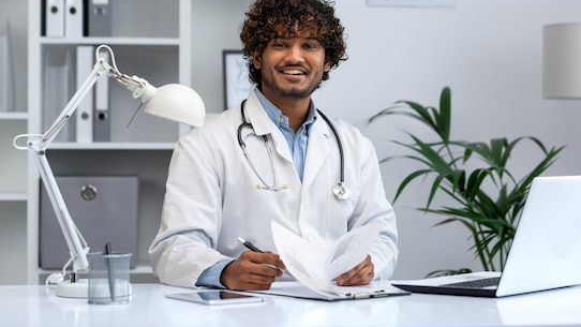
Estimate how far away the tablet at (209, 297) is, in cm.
181.1
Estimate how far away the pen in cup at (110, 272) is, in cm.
178.6
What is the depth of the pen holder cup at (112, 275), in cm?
179.2
